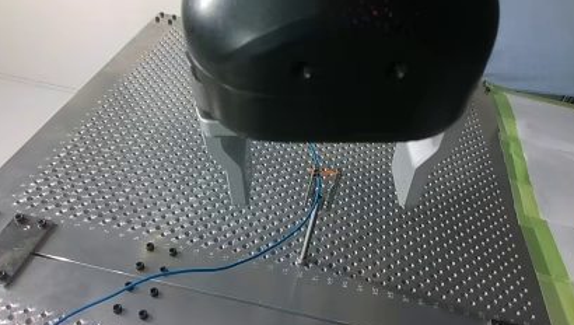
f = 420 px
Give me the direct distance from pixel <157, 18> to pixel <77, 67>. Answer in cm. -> 95.2 cm
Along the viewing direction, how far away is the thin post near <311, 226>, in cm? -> 52.0 cm
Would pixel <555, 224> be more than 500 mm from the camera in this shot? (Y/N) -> Y
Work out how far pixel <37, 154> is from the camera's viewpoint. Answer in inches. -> 25.5 in
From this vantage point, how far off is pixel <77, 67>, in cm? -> 181.0 cm
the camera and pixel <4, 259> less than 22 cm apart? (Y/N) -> N
